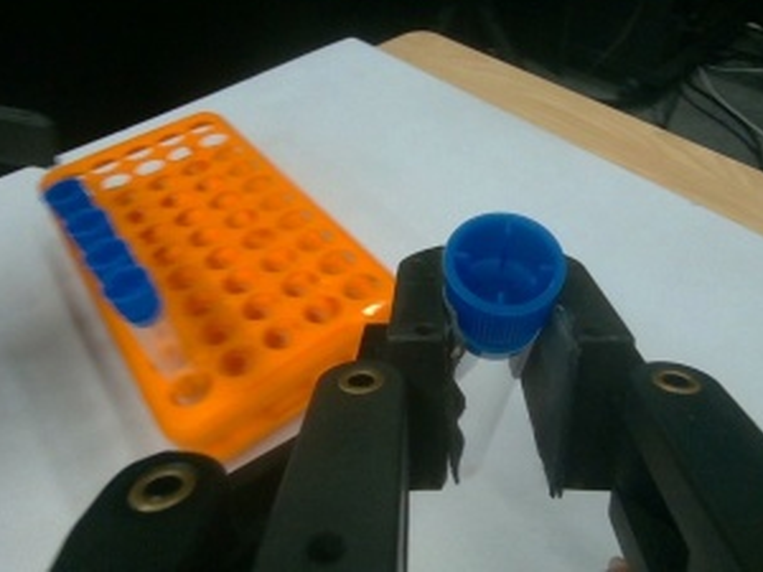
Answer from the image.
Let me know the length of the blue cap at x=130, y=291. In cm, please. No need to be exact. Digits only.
2
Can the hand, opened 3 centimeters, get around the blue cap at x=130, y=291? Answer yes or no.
yes
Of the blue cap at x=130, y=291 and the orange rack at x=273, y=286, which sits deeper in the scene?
orange rack
